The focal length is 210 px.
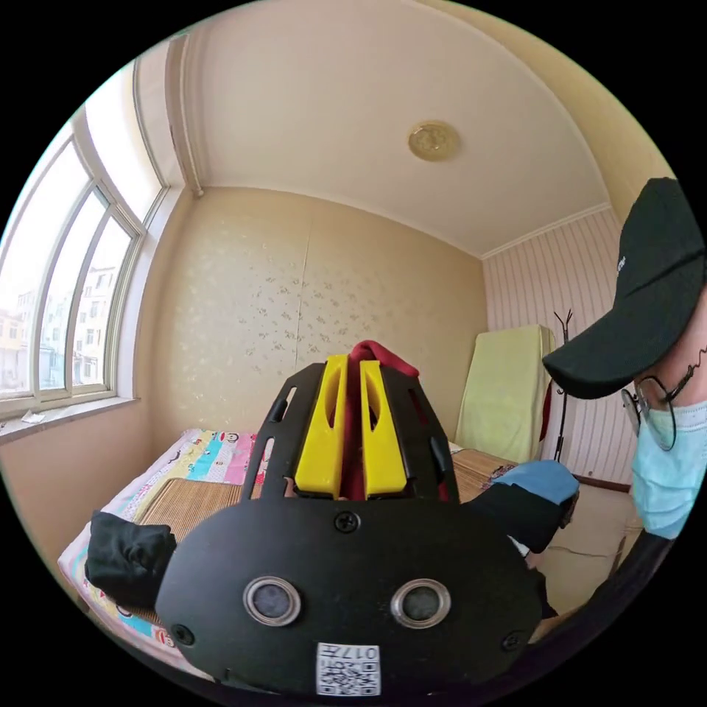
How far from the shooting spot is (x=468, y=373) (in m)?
2.625

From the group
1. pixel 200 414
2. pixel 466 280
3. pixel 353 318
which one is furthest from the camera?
pixel 466 280

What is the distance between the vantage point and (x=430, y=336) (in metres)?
2.415

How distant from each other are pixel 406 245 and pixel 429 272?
0.466 meters

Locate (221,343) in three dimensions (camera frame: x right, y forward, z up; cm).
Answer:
(-119.6, 161.6, 14.6)

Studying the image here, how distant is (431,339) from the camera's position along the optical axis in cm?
241.6

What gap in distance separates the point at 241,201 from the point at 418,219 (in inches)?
86.71

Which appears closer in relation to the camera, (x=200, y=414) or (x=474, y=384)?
(x=200, y=414)

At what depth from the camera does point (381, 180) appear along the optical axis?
1.768m

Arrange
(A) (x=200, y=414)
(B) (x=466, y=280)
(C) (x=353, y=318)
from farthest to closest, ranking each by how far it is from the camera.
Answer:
(B) (x=466, y=280) > (C) (x=353, y=318) > (A) (x=200, y=414)

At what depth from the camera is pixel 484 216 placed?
6.746 feet

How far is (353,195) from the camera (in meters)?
2.007

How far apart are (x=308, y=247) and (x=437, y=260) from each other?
178.6 cm

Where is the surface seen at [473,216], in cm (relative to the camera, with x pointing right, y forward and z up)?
(156.5, 210.9, 191.6)

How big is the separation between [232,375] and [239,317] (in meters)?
0.524

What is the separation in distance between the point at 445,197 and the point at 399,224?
2.372ft

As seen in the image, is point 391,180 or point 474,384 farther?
point 474,384

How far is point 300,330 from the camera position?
187.8cm

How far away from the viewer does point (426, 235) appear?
2.556 m

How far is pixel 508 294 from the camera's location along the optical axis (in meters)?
2.509

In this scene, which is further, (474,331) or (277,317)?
(474,331)

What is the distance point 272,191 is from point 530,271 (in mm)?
3525

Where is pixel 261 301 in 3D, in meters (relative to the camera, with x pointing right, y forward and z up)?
(-0.868, 1.757, 0.538)
